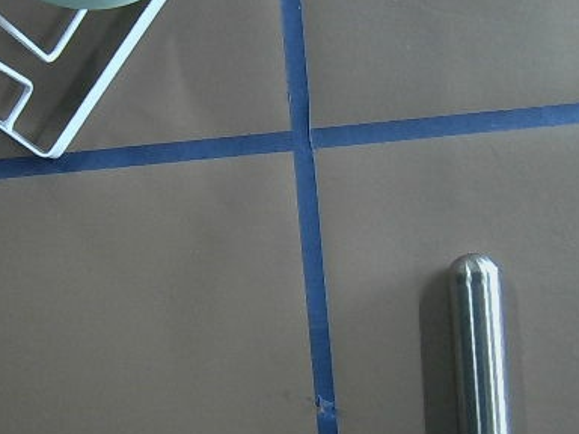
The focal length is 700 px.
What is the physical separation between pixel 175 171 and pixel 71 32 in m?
0.084

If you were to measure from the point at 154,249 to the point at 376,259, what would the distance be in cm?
11.1

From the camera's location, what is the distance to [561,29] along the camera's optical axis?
1.152ft

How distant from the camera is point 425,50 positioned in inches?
13.79

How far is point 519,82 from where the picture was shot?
13.83 inches

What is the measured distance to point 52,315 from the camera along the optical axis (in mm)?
347

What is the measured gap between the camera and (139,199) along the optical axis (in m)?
0.348

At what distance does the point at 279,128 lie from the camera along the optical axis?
34.9cm

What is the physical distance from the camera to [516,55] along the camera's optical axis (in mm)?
351

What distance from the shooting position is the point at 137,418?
34.9 cm

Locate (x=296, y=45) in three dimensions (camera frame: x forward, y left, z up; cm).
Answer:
(34.9, -0.3, 8.4)

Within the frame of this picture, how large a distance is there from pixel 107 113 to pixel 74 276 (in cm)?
8.3

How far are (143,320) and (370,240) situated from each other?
0.120 meters

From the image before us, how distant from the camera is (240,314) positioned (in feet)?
1.146

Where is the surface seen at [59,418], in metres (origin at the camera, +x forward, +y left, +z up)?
(0.348, 0.117, -0.103)

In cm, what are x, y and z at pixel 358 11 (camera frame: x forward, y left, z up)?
(34.9, -3.3, 10.0)

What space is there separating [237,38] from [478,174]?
0.136m

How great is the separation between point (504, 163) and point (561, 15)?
0.075m
